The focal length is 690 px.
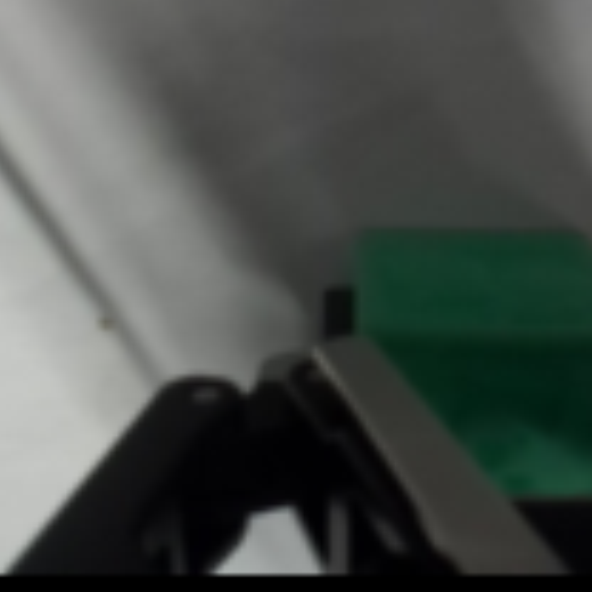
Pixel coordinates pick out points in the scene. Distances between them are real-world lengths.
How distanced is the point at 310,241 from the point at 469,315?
5.6cm

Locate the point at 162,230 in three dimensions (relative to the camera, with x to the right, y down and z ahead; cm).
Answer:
(-3.3, -1.6, 17.0)

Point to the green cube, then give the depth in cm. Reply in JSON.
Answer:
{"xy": [503, 355], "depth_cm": 11.7}

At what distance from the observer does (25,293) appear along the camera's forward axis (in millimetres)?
182

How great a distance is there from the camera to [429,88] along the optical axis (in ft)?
0.489

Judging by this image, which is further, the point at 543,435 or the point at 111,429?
the point at 111,429

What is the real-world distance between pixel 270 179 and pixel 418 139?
0.118 ft

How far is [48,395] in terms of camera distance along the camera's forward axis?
194 millimetres

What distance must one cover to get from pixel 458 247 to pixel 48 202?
0.099m

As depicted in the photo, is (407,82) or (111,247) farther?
(111,247)

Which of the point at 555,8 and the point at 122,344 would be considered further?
the point at 122,344

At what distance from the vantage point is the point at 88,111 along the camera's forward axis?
0.161 metres

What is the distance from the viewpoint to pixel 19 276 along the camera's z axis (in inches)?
7.09

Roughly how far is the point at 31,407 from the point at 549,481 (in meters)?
0.137

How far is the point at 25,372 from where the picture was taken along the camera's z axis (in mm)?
192

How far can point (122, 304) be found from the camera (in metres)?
0.180

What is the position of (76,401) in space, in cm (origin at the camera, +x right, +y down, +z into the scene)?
(-5.9, 2.8, 19.3)

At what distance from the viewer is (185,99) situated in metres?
0.157
